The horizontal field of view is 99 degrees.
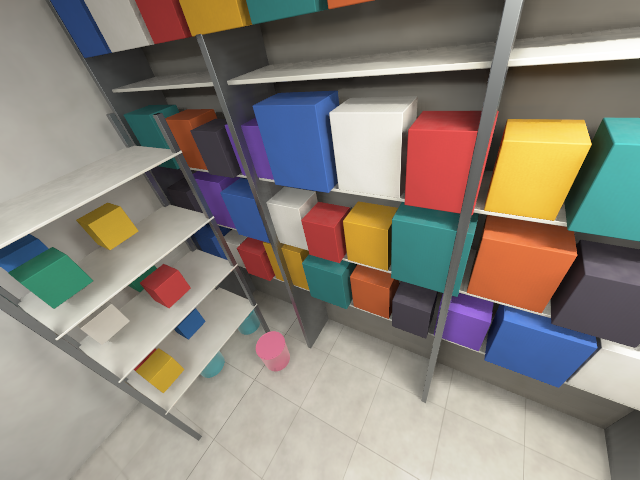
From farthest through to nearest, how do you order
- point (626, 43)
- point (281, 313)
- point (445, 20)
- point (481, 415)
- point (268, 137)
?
1. point (281, 313)
2. point (481, 415)
3. point (268, 137)
4. point (445, 20)
5. point (626, 43)

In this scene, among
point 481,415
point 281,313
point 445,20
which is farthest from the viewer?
point 281,313

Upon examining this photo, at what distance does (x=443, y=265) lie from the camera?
1.191m

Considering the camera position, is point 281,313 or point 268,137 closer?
point 268,137

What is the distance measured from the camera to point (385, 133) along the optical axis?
3.262 ft

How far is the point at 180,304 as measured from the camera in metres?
1.870

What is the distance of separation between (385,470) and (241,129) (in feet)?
7.577

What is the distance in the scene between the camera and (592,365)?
3.875ft

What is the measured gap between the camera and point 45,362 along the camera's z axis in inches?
71.53

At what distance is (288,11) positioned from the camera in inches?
33.77

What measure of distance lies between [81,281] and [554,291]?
204.3cm

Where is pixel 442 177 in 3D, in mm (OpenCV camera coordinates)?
(424, -216, 951)

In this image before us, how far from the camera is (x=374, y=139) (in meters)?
1.029

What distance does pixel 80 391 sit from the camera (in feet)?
6.681

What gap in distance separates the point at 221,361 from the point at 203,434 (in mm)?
562

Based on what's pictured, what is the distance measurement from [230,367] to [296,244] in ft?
5.316

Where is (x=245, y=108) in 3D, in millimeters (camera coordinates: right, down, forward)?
(-359, -634, 1324)

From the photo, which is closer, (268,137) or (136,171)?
(268,137)

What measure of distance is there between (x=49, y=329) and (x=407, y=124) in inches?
67.38

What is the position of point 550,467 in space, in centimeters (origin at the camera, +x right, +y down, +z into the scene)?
(146.3, 144.4, 174.2)

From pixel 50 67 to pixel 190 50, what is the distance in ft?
2.564

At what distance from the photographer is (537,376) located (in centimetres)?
133.2
